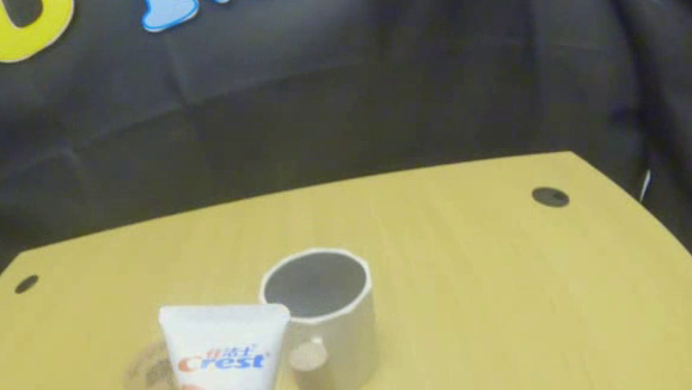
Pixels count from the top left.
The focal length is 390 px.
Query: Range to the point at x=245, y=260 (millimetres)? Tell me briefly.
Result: Seen from the camera, the point at x=245, y=260 lies at a depth of 463 millimeters.
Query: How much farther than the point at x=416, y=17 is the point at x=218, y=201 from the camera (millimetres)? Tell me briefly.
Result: Measured from the camera, the point at x=218, y=201 sits behind the point at x=416, y=17 by 154 millimeters.
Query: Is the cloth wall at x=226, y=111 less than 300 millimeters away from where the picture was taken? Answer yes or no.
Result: no
